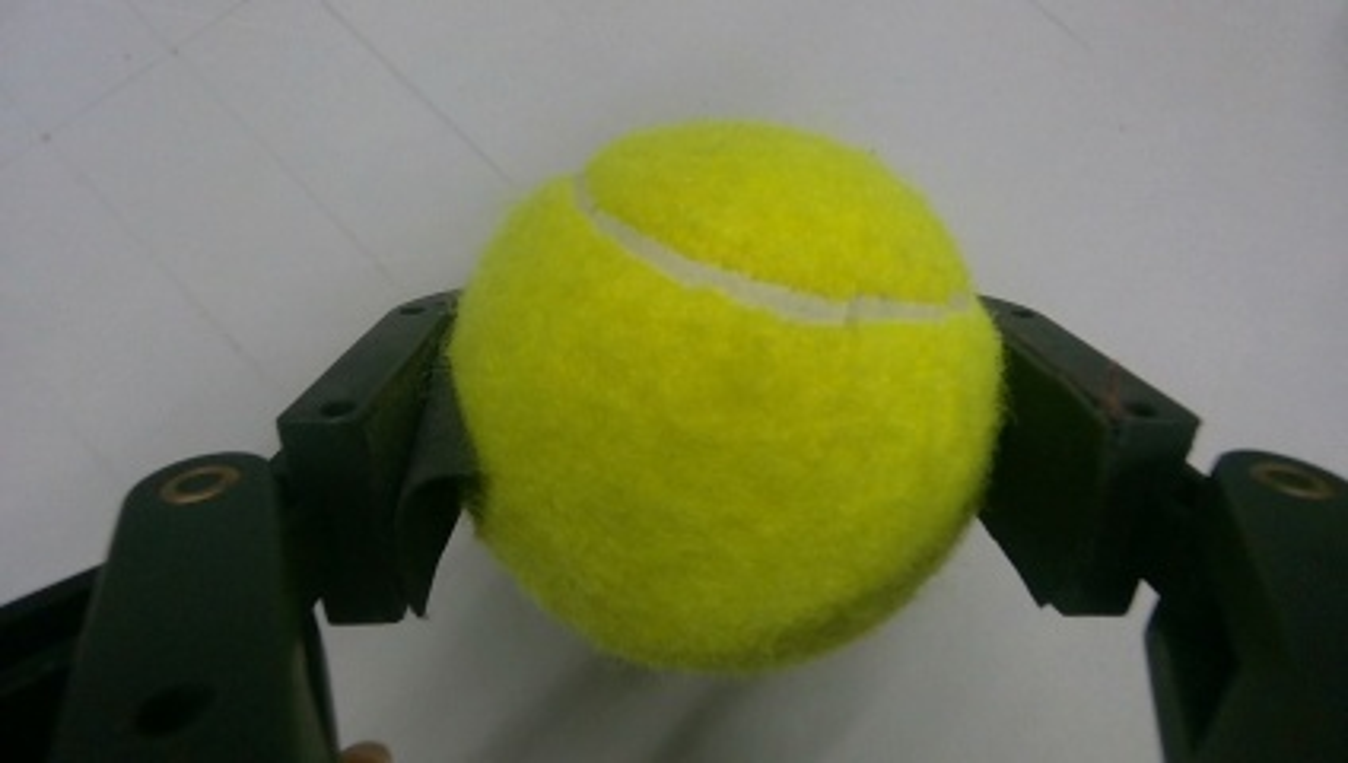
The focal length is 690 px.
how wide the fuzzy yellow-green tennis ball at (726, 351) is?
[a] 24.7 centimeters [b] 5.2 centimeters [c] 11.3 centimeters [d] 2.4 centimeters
[b]
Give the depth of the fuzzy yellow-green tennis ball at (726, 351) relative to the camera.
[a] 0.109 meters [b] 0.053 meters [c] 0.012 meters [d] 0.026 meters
[b]
